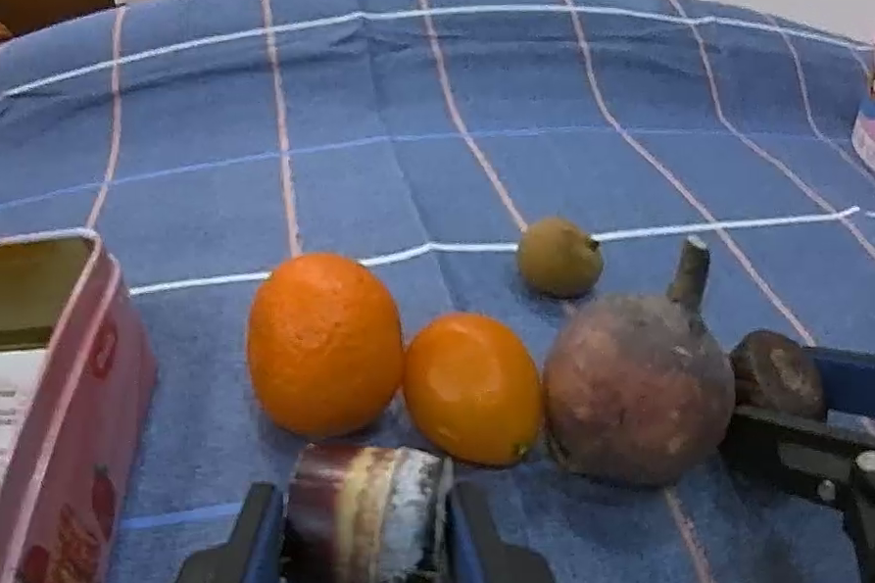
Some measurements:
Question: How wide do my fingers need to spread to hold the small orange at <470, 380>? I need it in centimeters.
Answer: 3 centimetres

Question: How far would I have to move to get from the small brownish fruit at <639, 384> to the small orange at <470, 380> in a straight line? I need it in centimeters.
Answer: 4 centimetres

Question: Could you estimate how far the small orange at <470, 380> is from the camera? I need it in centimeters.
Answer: 14 centimetres

